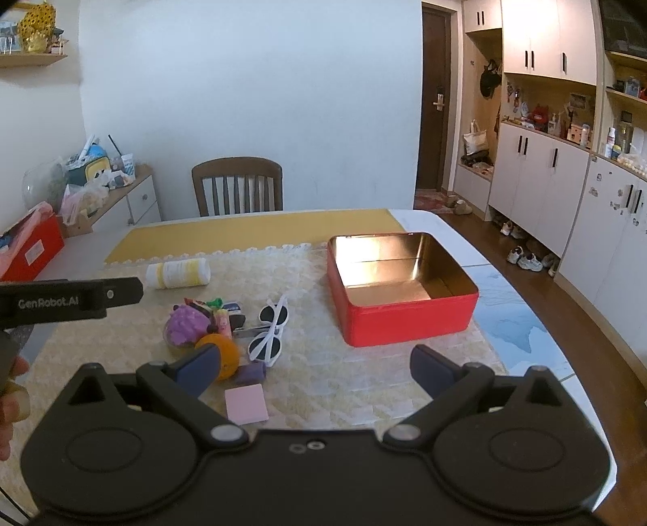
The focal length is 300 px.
Between the sunglasses at (272, 330) and the red tin at (398, 289), the one lying at greater depth is the red tin.
Measured from the camera, the spot at (144, 119) is 1.06 m away.
From the viewpoint, the spot at (496, 241) is farther than the spot at (515, 151) by approximately 0.33 m.
